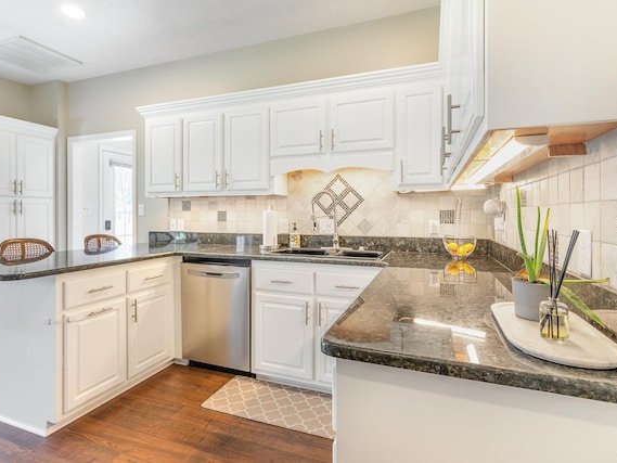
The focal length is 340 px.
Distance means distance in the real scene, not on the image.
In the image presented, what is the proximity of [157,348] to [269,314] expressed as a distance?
880 mm

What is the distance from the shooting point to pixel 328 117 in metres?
2.52

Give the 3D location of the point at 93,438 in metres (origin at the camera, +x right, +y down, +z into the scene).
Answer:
(-1.13, 1.09, 1.75)

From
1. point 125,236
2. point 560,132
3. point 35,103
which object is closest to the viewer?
point 560,132

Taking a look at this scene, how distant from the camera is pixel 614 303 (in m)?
0.79

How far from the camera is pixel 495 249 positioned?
7.44 feet

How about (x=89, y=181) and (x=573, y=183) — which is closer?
(x=573, y=183)

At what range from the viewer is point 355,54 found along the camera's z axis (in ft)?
9.15

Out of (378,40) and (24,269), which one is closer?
(24,269)

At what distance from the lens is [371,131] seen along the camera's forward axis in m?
2.42

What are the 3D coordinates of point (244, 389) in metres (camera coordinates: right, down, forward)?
(-0.43, 1.07, 2.28)

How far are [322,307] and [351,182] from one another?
1094mm

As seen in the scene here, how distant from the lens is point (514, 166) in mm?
1392

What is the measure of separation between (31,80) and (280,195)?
130 inches

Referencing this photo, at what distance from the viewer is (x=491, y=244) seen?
2.40 metres

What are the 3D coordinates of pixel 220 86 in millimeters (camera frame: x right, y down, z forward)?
(-835, -1375, 3193)

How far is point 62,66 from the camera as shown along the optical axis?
3312 millimetres

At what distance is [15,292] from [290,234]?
1825 millimetres

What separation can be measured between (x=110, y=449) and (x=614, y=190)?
225 centimetres

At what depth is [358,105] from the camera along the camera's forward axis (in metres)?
2.44

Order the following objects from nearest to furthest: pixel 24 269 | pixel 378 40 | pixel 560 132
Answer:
pixel 560 132 < pixel 24 269 < pixel 378 40

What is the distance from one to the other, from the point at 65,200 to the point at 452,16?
13.6 ft

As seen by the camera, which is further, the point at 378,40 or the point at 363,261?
the point at 378,40
